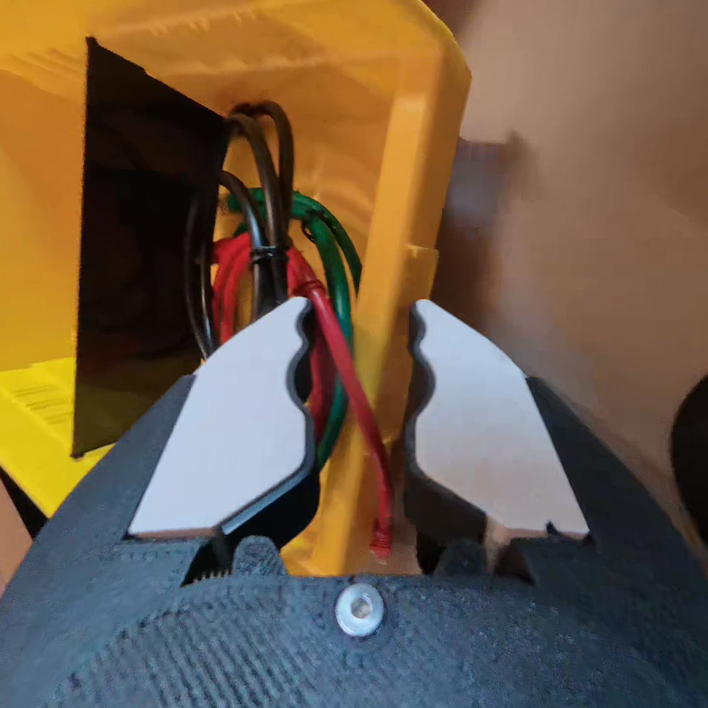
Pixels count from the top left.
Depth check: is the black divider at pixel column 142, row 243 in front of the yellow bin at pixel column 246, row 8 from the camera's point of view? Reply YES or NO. NO
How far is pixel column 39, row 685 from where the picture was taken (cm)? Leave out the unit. 4.9
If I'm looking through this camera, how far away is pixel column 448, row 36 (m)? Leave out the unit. 0.114
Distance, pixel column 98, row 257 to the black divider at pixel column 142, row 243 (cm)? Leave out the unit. 2.1
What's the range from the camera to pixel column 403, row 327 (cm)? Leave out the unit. 14.3
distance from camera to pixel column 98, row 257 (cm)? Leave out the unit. 18.8
